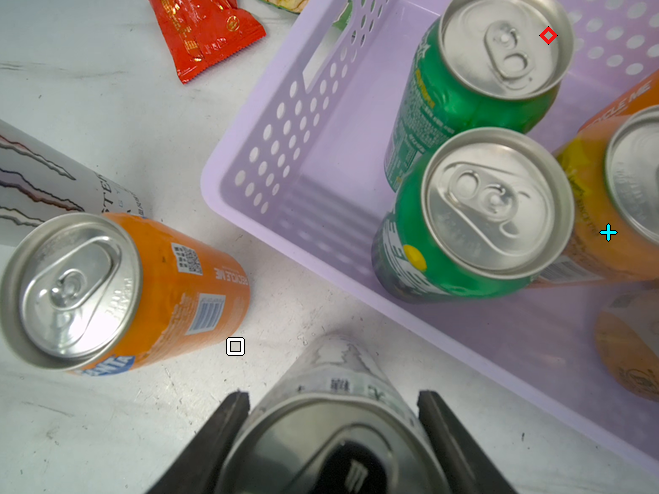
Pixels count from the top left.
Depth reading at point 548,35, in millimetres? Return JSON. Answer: {"result_mm": 119}
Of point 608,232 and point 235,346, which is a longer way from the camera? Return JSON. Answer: {"result": "point 235,346"}
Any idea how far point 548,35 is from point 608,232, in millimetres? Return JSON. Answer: {"result_mm": 81}
